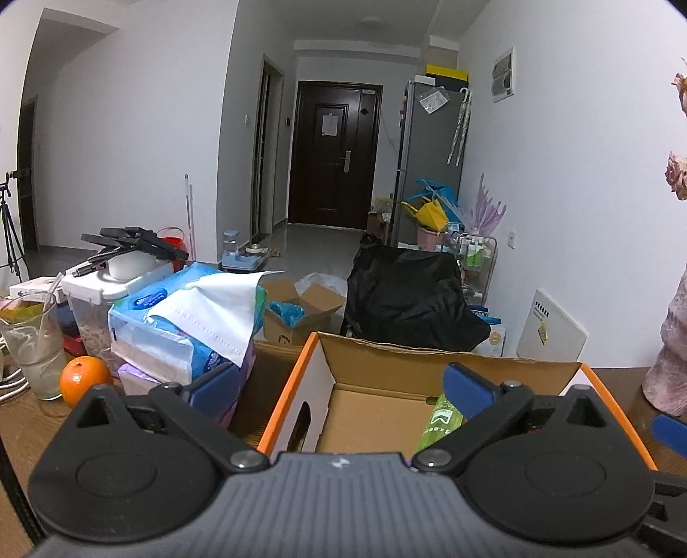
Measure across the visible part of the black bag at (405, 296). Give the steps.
True size ≈ 51.1 cm
Endpoints: (347, 288), (468, 305)
Size in the image = √((468 − 347)² + (305 − 288)²) = 122 px
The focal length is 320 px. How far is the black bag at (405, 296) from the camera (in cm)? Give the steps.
Distance = focal length × true size / size in the image = 320 × 51.1 / 122 = 134.0 cm
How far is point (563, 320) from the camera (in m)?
1.006
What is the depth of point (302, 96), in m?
3.941
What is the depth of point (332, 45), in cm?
342.2
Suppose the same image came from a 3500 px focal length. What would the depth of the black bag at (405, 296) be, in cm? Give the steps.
Distance = focal length × true size / size in the image = 3500 × 51.1 / 122 = 1466.0 cm
